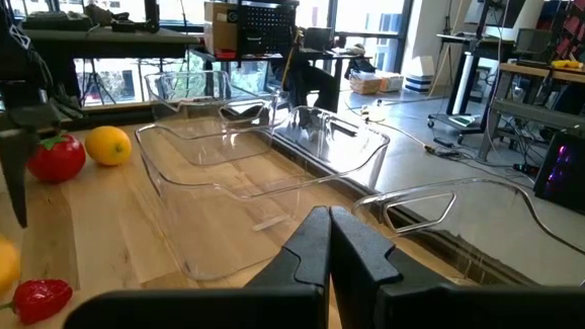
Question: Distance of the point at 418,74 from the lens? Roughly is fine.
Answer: 566 centimeters from the camera.

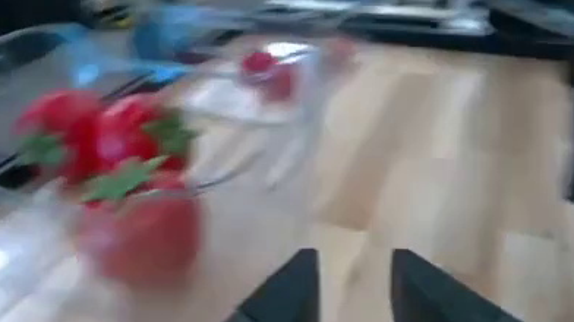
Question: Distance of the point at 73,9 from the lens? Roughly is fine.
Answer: 354 centimeters from the camera.

